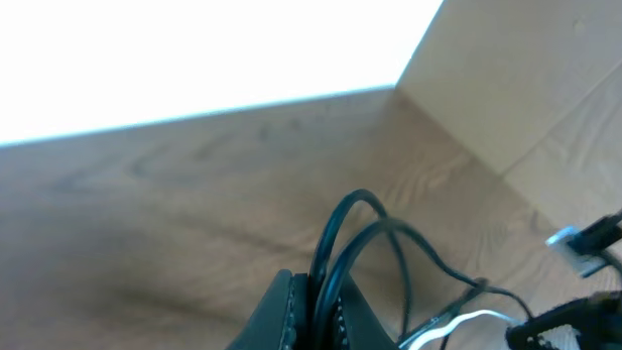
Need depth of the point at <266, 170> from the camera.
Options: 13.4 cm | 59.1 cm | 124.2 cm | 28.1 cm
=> 59.1 cm
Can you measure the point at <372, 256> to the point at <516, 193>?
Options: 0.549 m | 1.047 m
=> 0.549 m
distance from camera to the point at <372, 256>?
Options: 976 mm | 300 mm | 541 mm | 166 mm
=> 541 mm
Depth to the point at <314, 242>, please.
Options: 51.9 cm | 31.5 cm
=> 51.9 cm
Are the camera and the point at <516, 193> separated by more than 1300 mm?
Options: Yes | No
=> No
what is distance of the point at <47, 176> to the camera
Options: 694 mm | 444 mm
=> 444 mm
